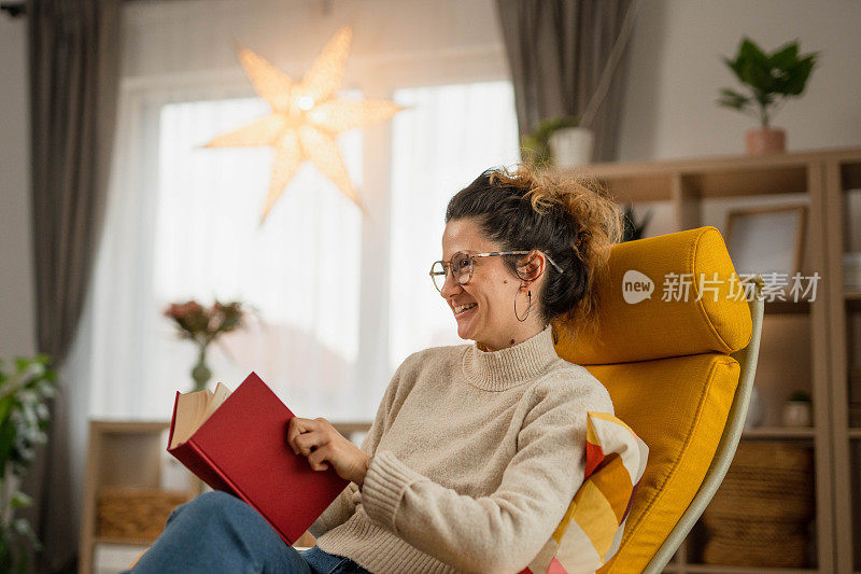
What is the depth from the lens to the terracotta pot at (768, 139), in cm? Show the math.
Edges: (744, 140), (786, 140)
True size parallel to the image plane ≈ 13.3 cm
Size in pixels = 786 - 744 = 42 px
Focal length ≈ 830 px
Depth = focal length × true size / size in pixels = 830 × 13.3 / 42 = 262.8 cm
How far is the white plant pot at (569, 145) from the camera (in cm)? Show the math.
Edges: (549, 146), (593, 146)
True size parallel to the image plane ≈ 15.1 cm
Size in pixels = 593 - 549 = 44 px
Depth = focal length × true size / size in pixels = 830 × 15.1 / 44 = 284.8 cm
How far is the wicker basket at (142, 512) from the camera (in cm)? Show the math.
Edges: (98, 496), (189, 498)
True size parallel to the image plane ≈ 33.4 cm
Size in pixels = √((189 - 98)² + (498 - 496)²) = 91 px
Depth = focal length × true size / size in pixels = 830 × 33.4 / 91 = 304.6 cm
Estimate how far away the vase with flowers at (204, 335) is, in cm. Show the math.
Edges: (196, 300), (196, 390)
True size parallel to the image plane ≈ 33.4 cm
Size in pixels = 390 - 300 = 90 px
Depth = focal length × true size / size in pixels = 830 × 33.4 / 90 = 308.0 cm
